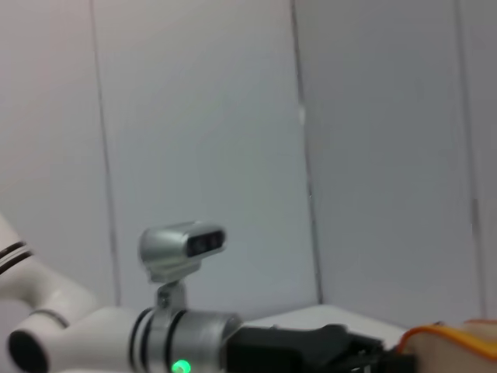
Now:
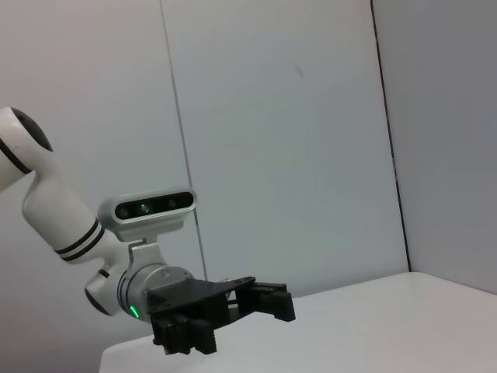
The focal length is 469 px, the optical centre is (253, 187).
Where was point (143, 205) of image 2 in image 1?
moved
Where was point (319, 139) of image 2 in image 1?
[244, 176]
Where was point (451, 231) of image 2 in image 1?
[362, 268]
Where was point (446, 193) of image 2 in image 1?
[358, 233]
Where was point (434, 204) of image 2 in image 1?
[347, 243]
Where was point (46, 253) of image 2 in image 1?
out of view
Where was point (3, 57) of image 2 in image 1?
out of view
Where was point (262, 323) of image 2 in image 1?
hidden
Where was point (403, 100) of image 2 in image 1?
[321, 145]
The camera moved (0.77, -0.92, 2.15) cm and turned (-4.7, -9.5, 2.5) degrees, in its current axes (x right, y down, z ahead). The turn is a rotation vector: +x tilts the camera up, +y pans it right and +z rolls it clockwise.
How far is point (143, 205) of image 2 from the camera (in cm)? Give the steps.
Same point in image 1: it moved, so can't triangulate
Estimated depth ≈ 50.8 cm
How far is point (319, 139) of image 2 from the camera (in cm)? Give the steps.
Same point in image 1: (244, 176)
Lens distortion: small
With the camera's turn undone = (244, 176) rotated by (4.7, 9.5, -2.5) degrees = (321, 136)
Parallax in y = 136 - 139 = -3 px, too small to triangulate
Estimated depth ≈ 97.8 cm
